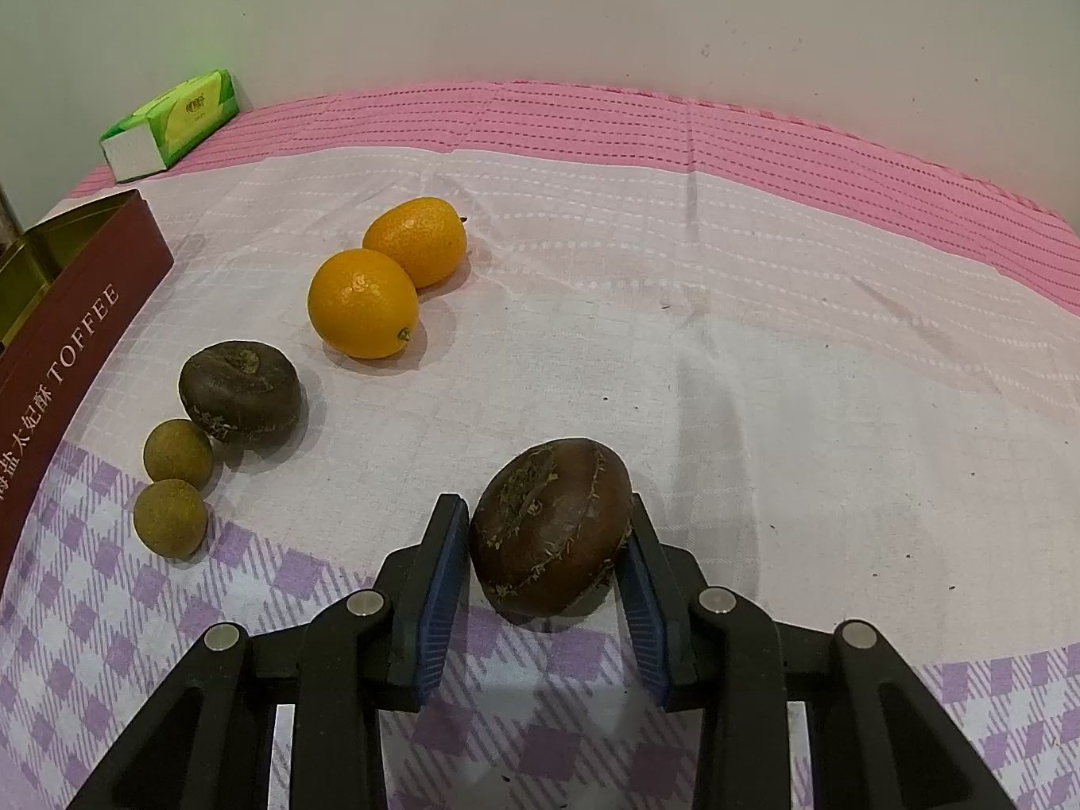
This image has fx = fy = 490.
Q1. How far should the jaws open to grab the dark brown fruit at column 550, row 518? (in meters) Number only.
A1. 0.040

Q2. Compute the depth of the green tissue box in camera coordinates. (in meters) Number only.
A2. 0.302

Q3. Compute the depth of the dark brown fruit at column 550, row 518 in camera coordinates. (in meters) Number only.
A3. 0.095

